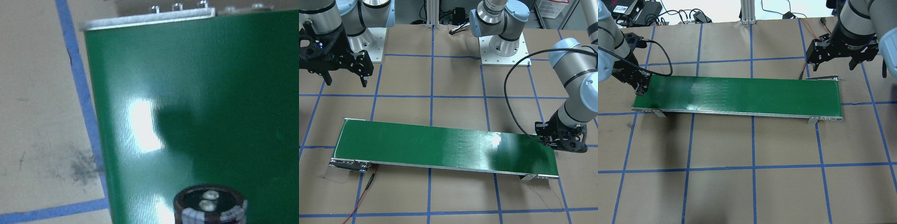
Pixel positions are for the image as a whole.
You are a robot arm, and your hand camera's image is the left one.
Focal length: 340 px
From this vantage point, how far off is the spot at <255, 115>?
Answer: The camera is 19.7 cm from the spot at <255, 115>.
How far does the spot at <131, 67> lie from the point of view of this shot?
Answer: About 20.5 cm from the camera.
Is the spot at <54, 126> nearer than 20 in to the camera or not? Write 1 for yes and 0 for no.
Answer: 1
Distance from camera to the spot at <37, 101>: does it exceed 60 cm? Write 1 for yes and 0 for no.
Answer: 0
